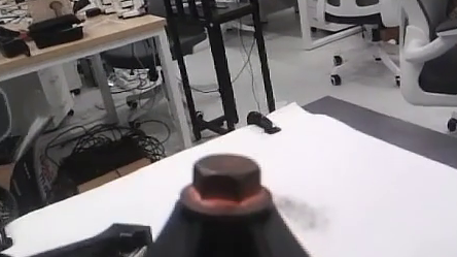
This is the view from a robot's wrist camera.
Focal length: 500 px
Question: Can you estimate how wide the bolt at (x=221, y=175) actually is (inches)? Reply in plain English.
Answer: The bolt at (x=221, y=175): about 0.6in.

